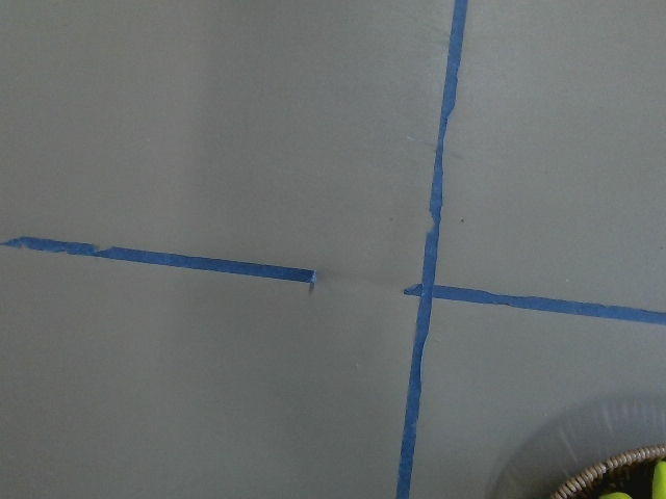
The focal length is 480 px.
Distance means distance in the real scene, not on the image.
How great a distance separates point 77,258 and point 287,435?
222 mm

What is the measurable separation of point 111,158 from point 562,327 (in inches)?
15.00

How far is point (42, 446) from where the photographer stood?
0.39 meters

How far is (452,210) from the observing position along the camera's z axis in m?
0.37

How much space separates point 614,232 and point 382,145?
18.8 cm

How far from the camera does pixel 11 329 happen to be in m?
0.39

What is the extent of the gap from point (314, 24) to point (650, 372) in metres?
0.37

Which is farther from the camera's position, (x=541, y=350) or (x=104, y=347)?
(x=104, y=347)

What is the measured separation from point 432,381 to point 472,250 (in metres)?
0.10

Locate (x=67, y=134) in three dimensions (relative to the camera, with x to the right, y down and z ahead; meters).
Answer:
(-0.222, -0.094, 0.399)

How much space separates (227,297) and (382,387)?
14.0 cm

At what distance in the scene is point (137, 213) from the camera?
391mm

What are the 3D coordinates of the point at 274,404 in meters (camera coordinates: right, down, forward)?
(-0.047, 0.123, 0.376)

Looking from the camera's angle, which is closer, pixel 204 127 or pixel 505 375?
pixel 505 375

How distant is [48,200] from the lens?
39.7 cm

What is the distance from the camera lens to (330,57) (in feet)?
1.27

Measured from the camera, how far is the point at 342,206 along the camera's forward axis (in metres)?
0.38

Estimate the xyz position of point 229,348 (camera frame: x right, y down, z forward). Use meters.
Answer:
(-0.083, 0.080, 0.381)

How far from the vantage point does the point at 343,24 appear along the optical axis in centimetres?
38.7

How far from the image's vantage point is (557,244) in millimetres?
367
